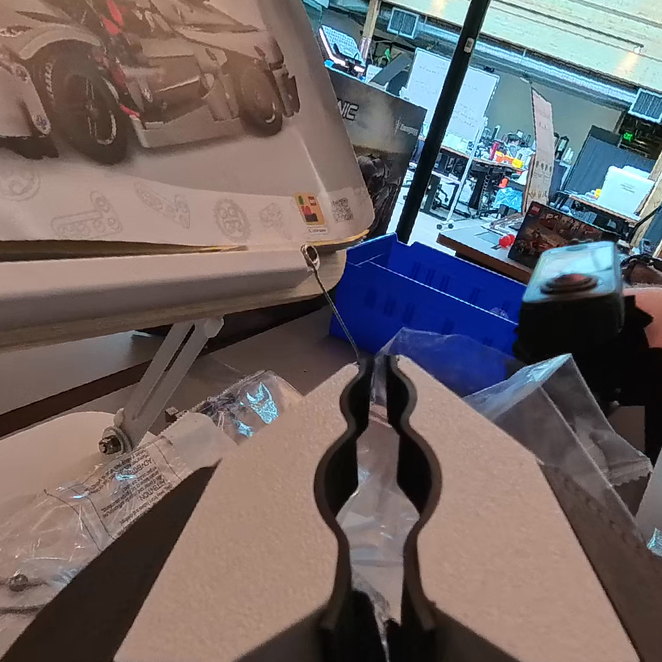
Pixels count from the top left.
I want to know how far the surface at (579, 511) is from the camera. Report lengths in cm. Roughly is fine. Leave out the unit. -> 8
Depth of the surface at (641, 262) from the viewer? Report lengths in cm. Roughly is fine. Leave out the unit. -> 224
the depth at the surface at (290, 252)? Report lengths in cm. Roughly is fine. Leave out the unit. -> 26
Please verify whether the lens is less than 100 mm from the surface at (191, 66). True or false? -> false
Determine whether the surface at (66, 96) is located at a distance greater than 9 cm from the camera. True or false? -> true
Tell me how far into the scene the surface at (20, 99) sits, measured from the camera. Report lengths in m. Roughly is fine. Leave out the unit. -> 0.18
